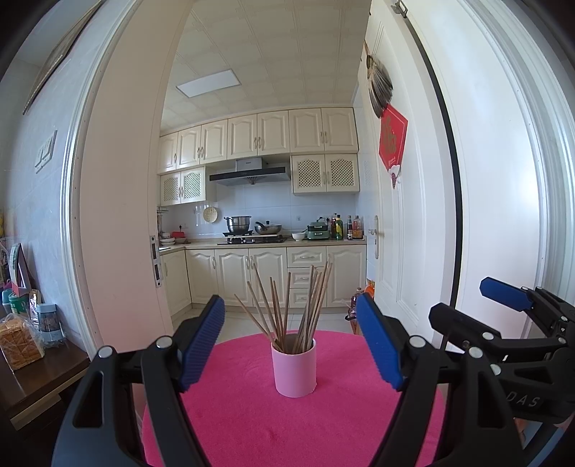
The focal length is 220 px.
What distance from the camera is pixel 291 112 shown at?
2.293 metres

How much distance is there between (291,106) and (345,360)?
2.608 m

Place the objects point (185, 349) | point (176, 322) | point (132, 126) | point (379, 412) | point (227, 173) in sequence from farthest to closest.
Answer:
point (227, 173) > point (176, 322) > point (132, 126) > point (379, 412) > point (185, 349)

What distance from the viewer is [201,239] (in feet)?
9.600

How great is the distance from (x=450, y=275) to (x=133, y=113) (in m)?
0.929

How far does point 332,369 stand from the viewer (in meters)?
0.427

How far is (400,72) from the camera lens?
1.823ft

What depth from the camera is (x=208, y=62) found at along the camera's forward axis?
1285 mm

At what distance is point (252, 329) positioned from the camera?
6.595ft

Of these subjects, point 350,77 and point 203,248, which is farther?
point 203,248

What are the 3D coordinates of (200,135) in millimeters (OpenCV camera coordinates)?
(-1155, -1365, 2452)

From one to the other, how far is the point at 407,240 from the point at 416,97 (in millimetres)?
527

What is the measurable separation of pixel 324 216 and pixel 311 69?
1708mm

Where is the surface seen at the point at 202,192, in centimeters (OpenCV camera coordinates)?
(-112.8, -62.3, 264.2)

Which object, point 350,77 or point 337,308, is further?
point 337,308

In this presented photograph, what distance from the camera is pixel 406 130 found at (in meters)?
0.656

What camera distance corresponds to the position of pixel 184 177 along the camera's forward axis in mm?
2640

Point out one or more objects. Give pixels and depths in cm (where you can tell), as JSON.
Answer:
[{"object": "thin wooden chopsticks", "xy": [288, 309]}, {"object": "smooth pink cup", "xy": [294, 370], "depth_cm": 33.9}]
